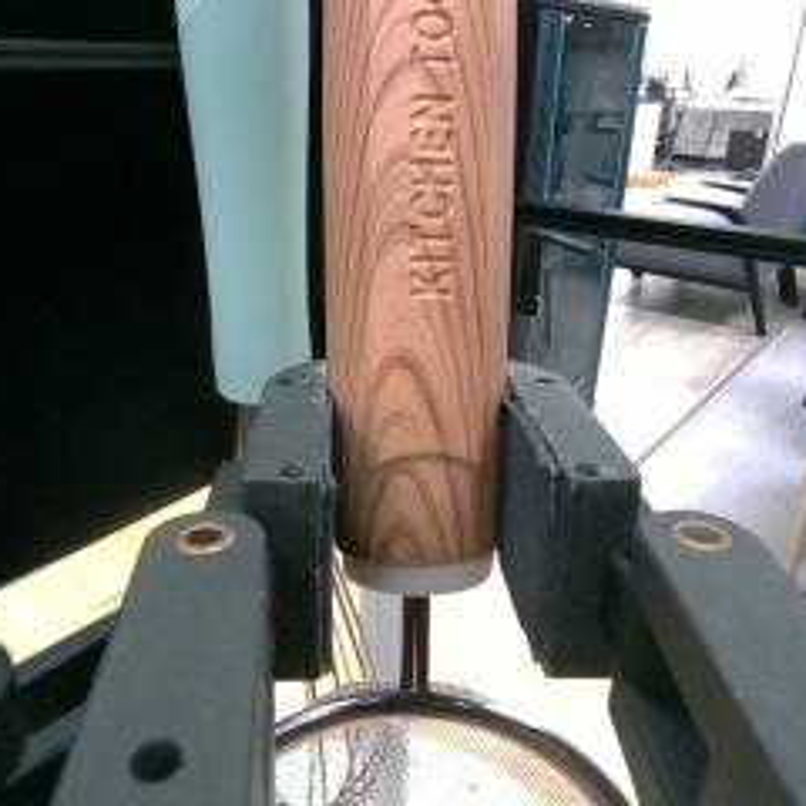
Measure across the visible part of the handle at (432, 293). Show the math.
Physical size: about 2.3 cm
Edge pixels: (327, 293), (508, 293)
Size in pixels = 508 - 327 = 181 px
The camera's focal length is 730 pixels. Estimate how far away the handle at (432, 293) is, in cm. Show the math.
Depth = focal length * physical size / size in pixels = 730 * 2.3 / 181 = 9.3 cm
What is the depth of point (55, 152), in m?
1.120
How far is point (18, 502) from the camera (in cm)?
125.3
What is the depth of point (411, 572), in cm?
9.4
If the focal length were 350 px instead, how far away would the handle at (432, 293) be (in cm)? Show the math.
Depth = focal length * physical size / size in pixels = 350 * 2.3 / 181 = 4.4 cm
